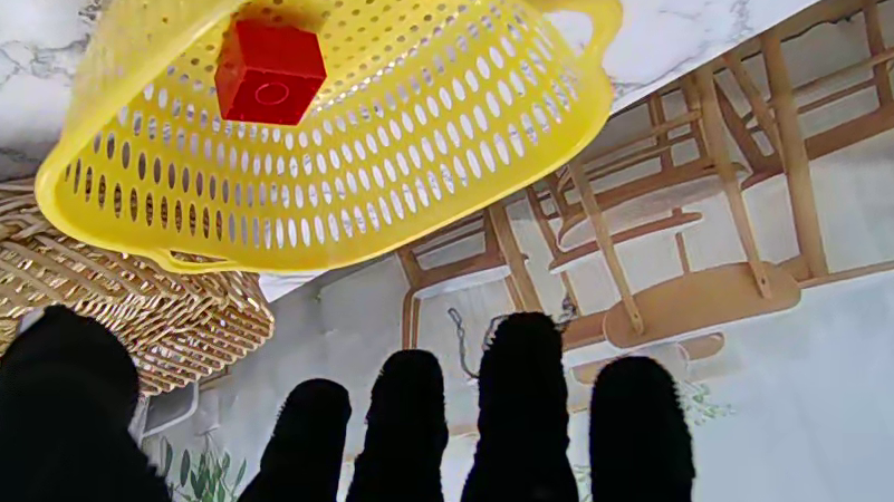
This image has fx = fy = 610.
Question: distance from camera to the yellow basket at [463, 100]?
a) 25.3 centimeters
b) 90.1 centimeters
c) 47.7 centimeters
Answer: a

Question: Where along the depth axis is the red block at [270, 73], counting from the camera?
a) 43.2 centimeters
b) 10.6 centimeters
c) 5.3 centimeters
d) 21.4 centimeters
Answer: d

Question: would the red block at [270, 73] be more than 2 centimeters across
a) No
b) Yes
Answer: b

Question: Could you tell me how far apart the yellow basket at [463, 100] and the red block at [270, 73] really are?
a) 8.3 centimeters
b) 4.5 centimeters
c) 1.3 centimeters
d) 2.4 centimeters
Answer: a

